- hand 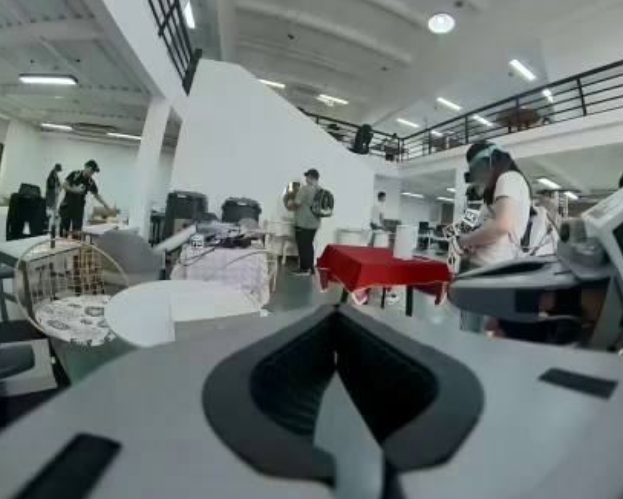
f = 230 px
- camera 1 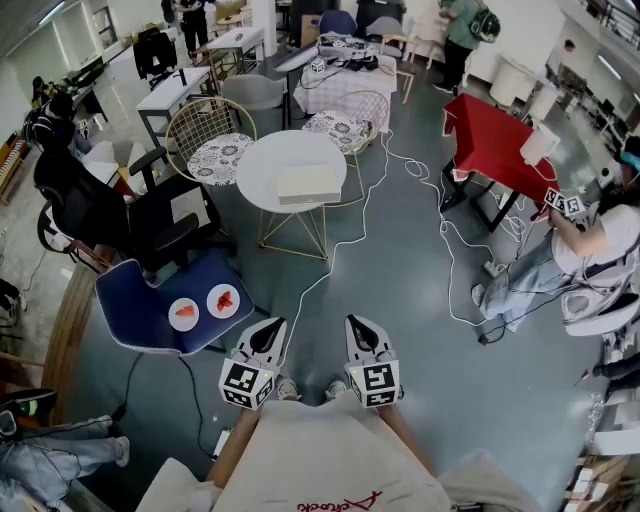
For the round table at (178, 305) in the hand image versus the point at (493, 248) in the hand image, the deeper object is the point at (493, 248) in the hand image.
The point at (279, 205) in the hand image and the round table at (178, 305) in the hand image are 3.67 m apart.
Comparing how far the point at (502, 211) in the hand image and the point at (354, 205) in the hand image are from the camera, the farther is the point at (354, 205) in the hand image.
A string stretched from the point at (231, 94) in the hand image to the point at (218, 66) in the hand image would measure 0.68 m.
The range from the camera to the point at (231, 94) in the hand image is 3.58 m.
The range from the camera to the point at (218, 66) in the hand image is 3.40 m.
